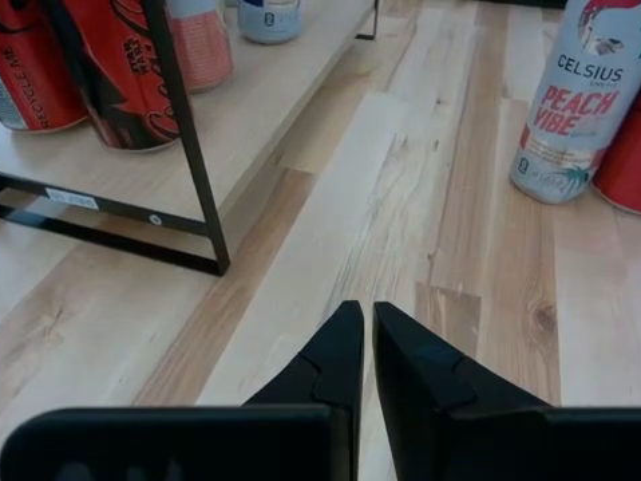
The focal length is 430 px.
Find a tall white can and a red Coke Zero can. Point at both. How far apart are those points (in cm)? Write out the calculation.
Tall white can: pixel (612, 32), depth ≈ 23.0 cm
Red Coke Zero can: pixel (101, 27), depth ≈ 22.6 cm
Gap across the image ≈ 27.3 cm
Depth gap = 23.0 − 22.6 = 0.4 cm
Total distance = √(gap across the image² + depth gap²) = √(27.3² + 0.4²) = 27.3 cm
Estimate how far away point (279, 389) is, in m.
0.06
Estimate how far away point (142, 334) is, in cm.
24.0
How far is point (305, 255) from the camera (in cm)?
28.2
